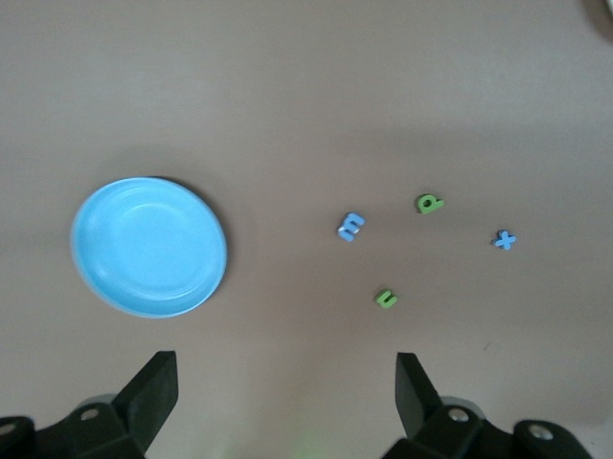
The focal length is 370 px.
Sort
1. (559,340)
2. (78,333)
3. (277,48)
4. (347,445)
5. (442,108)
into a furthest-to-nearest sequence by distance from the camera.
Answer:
1. (347,445)
2. (559,340)
3. (78,333)
4. (442,108)
5. (277,48)

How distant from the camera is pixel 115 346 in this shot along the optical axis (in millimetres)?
564

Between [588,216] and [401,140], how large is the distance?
0.991 ft

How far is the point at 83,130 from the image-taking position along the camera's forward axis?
464mm

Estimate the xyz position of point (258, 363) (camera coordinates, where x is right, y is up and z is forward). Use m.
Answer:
(-0.081, -0.206, 0.585)

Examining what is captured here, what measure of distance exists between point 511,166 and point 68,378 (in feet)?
2.40

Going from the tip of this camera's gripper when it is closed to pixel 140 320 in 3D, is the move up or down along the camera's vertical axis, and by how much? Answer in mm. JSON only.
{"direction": "down", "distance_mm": 68}

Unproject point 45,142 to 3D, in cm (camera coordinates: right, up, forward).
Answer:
(-33.5, 11.6, 46.6)

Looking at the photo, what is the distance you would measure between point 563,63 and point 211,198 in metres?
0.48

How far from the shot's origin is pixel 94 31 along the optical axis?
16.93 inches

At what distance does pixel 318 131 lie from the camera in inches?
18.79

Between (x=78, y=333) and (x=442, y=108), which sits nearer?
(x=442, y=108)

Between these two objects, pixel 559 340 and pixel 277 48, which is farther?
pixel 559 340

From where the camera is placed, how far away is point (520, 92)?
1.551ft

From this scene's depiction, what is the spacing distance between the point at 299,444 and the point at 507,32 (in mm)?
693

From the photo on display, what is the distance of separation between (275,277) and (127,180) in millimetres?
233

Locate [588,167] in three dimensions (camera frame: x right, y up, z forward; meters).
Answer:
(0.386, 0.091, 0.508)

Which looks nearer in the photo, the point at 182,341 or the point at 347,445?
the point at 182,341

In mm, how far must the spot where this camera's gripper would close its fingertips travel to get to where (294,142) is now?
364

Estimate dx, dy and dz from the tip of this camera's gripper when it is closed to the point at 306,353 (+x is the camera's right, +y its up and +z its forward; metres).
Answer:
(0.006, -0.126, 0.418)

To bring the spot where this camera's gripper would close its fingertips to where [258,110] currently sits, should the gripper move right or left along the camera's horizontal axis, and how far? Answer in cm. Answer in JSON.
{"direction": "left", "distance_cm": 5.4}

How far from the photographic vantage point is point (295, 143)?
1.578ft

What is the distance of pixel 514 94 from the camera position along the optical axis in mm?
473

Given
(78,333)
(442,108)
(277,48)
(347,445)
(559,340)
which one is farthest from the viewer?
(347,445)

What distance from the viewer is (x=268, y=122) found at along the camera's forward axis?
18.55 inches

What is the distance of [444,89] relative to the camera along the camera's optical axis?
18.41 inches

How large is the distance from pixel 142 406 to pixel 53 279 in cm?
51.0
